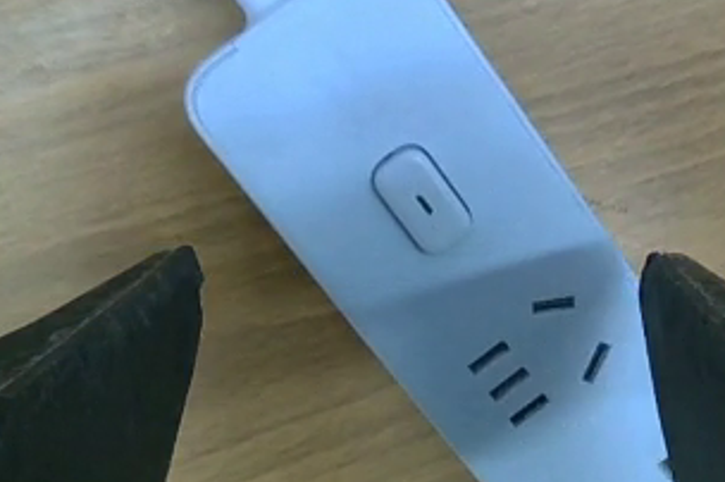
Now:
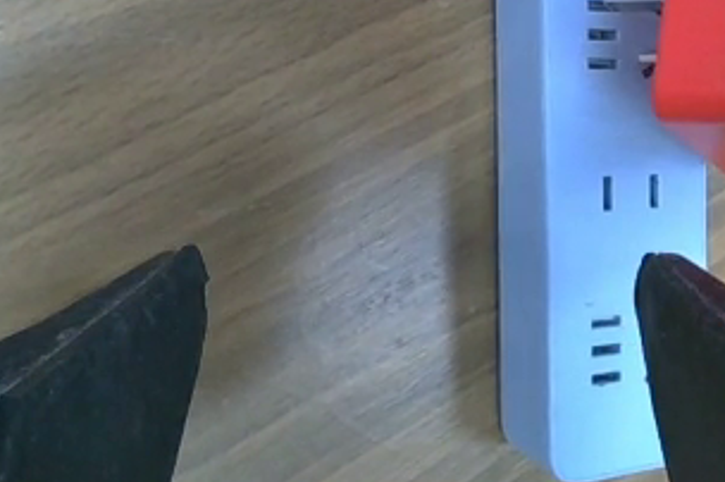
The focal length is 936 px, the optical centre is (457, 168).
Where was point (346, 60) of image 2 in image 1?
[383, 411]
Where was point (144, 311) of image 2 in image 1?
on the gripper
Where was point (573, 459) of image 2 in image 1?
out of view
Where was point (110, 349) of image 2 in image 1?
on the gripper
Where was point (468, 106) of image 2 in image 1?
hidden
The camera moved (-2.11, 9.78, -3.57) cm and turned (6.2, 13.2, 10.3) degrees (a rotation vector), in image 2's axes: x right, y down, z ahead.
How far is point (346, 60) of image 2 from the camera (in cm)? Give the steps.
Same point in image 1: (383, 411)
Lens distortion: small
Without the rotation = (383, 411) rotated by (-6.2, -13.2, -10.3) degrees = (211, 566)
Shift in y = 566 − 60 = 506 px
Pixels from centre = 566 − 168 = 398 px
Depth = (focal length × move down − pixels from centre × move ahead) ÷ shift = (936 × 9.78 − 398 × (-3.57)) ÷ 506 = (9154.08 − (-1420.86)) ÷ 506 = 10574.94 ÷ 506 = 20.9 cm
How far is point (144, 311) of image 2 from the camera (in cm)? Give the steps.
Same point in image 1: it moves with the camera, so can't triangulate
Depth ≈ 12.4 cm
